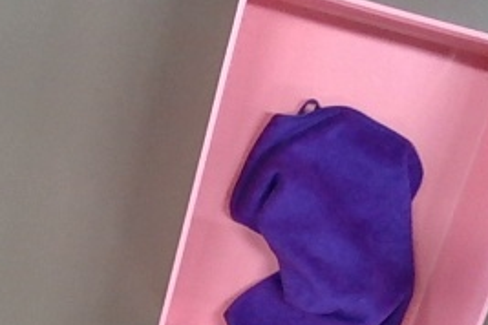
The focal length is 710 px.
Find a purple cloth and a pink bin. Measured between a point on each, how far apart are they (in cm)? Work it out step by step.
Purple cloth: pixel (328, 179), depth ≈ 58.6 cm
Pink bin: pixel (483, 101), depth ≈ 59.0 cm
Difference in the image plane ≈ 14.7 cm
Depth difference = 59.0 - 58.6 = 0.4 cm
Total distance = sqrt(difference in the image plane^2 + depth difference^2) = sqrt(14.7^2 + 0.4^2) = 14.7 cm
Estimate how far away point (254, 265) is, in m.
0.633
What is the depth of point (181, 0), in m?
0.560
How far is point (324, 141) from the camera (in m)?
0.581
